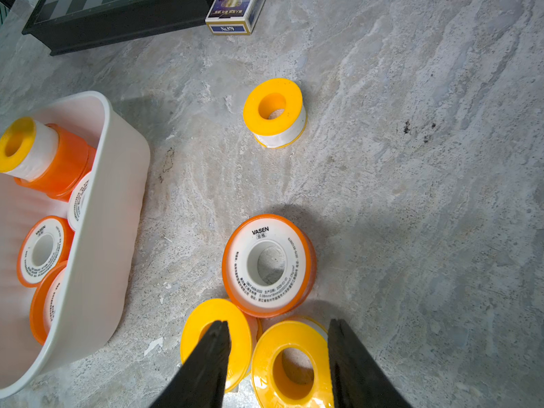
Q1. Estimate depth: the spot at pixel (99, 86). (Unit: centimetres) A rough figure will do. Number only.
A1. 33

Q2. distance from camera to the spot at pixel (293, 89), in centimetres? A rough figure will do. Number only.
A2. 20

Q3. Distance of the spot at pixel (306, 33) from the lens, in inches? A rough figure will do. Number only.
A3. 10

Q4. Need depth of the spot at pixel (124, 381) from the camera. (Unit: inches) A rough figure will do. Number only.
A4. 8

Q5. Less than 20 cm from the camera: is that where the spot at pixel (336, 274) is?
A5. Yes

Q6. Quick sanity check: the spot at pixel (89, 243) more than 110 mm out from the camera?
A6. Yes

